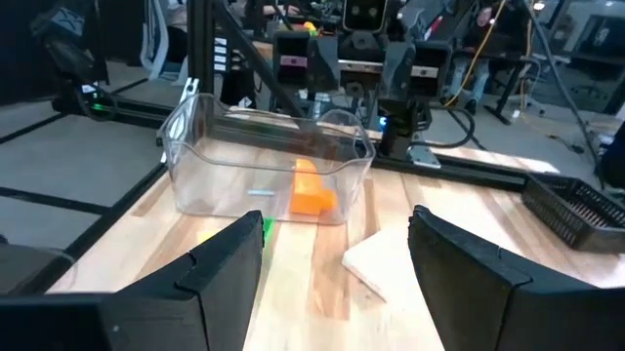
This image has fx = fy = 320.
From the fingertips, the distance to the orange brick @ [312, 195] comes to 29 cm.
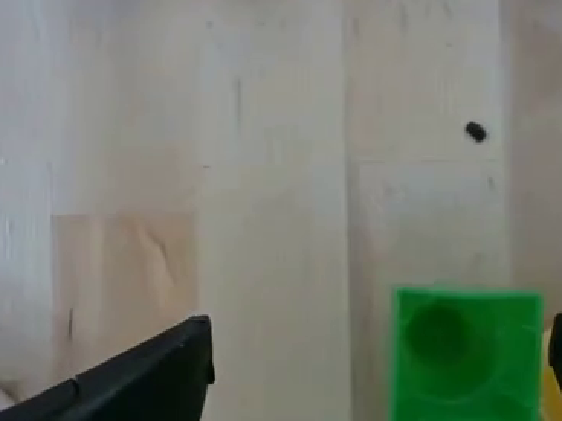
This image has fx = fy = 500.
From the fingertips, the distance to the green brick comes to 2 cm.
